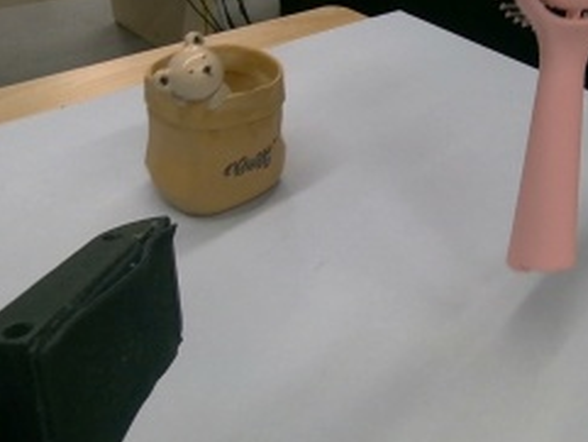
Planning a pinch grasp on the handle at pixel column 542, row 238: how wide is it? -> Approx. 0.022 metres
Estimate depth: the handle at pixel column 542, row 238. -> Approx. 0.230 metres
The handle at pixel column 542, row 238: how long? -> Approx. 0.093 metres
